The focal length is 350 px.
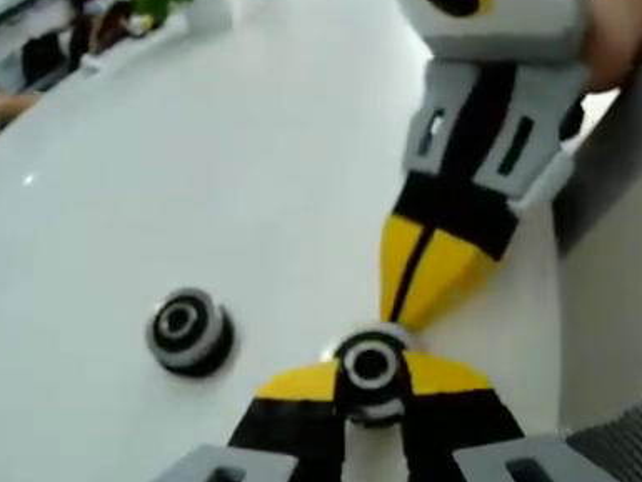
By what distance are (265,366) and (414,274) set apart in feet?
0.259

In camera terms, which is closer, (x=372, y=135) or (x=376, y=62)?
(x=372, y=135)

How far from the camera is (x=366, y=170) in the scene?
0.756ft

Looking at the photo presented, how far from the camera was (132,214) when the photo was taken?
253 mm

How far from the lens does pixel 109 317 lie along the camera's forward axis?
7.47 inches

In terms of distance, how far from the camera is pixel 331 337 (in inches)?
6.24

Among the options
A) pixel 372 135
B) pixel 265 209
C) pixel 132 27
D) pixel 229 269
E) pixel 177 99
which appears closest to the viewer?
pixel 229 269

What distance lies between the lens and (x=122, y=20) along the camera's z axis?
1.404 metres

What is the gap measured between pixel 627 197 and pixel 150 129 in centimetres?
43.1

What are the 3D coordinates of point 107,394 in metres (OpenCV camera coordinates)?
(-0.118, 0.086, 0.156)

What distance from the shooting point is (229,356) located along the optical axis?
6.36 inches

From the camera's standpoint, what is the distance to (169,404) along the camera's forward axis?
0.488 feet

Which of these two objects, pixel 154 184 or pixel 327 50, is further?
pixel 327 50

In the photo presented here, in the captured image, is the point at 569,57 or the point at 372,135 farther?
the point at 372,135

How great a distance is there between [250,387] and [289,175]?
0.479 ft

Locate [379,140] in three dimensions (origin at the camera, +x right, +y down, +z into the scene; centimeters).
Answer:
(4.2, -7.3, 25.0)

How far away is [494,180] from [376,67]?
0.277 metres

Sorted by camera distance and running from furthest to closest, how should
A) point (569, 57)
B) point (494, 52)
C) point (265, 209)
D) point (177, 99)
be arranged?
point (177, 99) > point (265, 209) > point (494, 52) > point (569, 57)

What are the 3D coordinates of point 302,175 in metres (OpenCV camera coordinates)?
(-0.013, -0.044, 0.239)

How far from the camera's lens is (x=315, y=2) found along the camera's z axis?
2.173ft

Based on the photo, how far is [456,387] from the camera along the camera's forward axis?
88 millimetres

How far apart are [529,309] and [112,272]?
0.250 meters

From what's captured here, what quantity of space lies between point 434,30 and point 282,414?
14.8 centimetres
